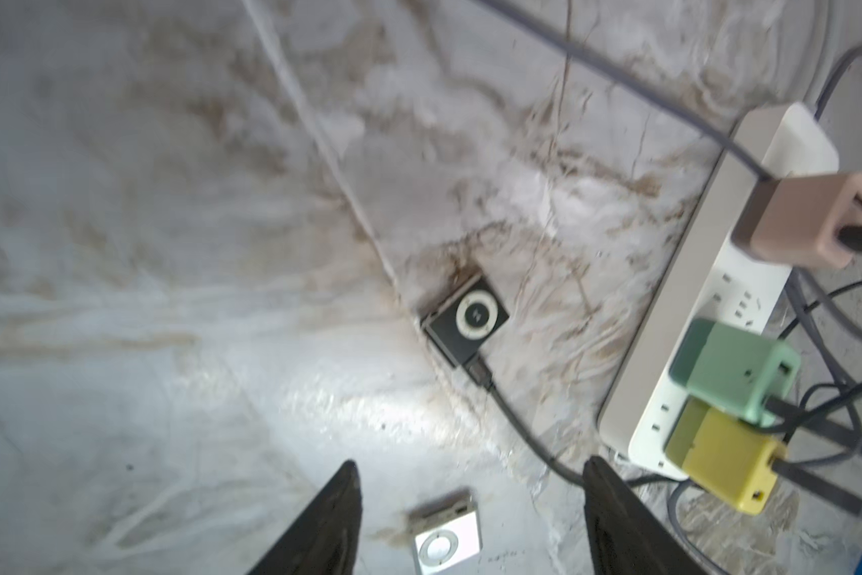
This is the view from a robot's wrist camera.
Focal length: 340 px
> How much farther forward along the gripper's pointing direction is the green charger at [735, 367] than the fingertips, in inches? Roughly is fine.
3
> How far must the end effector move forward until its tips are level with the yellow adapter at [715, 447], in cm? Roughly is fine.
8
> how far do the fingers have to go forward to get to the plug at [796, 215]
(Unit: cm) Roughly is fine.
12
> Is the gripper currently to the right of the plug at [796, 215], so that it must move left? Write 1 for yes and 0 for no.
0
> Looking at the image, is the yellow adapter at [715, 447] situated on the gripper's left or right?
right
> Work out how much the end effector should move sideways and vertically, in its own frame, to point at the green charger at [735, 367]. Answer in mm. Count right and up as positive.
147, -36
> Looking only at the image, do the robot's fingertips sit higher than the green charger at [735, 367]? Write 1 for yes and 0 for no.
0
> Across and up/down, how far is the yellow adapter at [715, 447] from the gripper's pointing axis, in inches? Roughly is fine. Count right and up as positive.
6, -3
